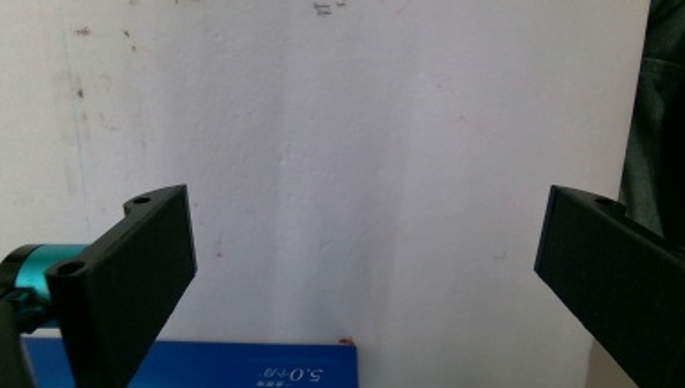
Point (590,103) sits 0.207 m from the camera.
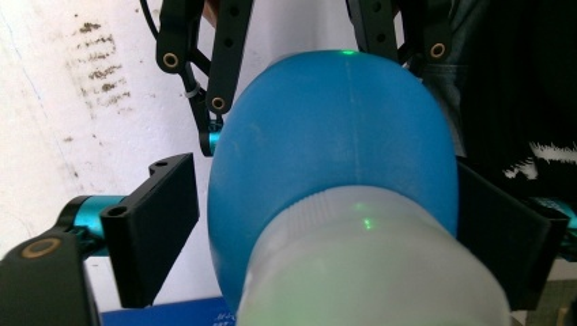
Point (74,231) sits 0.076 m from the camera.
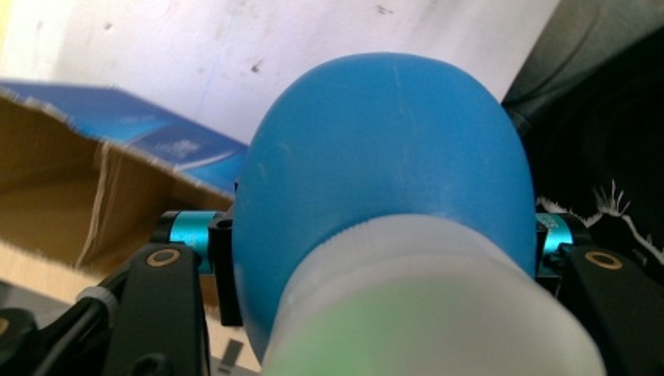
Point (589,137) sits 0.418 m from the camera.
